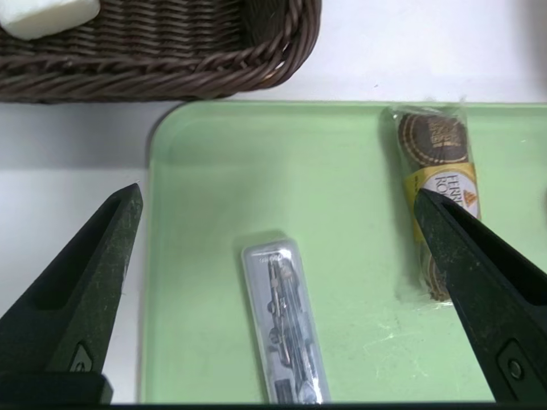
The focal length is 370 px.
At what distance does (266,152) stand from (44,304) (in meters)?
0.194

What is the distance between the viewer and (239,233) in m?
0.242

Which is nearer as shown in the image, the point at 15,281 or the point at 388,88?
the point at 15,281

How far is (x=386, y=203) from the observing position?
0.252 metres

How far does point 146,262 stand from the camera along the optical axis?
9.31 inches

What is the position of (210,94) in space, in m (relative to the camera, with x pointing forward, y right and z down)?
(0.160, -0.028, -0.048)

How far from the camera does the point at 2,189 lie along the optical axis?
0.779 feet

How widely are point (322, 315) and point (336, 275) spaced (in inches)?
1.05

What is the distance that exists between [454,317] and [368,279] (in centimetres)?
6.0

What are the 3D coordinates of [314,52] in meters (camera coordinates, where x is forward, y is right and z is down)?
(0.270, 0.030, -0.111)

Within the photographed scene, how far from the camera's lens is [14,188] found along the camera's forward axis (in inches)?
9.37

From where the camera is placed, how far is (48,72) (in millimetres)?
147

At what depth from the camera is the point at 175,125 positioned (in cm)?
24.7

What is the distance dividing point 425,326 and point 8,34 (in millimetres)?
339

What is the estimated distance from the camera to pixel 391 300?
241mm

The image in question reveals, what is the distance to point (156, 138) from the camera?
0.245m

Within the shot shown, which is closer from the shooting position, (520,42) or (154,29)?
(154,29)

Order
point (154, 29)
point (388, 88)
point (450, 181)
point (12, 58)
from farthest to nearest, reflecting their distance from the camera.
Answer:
1. point (388, 88)
2. point (154, 29)
3. point (450, 181)
4. point (12, 58)

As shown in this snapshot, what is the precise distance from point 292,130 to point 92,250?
0.621 ft

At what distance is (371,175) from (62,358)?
0.730 feet

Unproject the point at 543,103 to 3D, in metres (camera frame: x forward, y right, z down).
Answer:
(0.272, 0.191, -0.072)

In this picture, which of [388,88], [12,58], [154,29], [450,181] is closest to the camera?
[12,58]

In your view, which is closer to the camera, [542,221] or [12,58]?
[12,58]
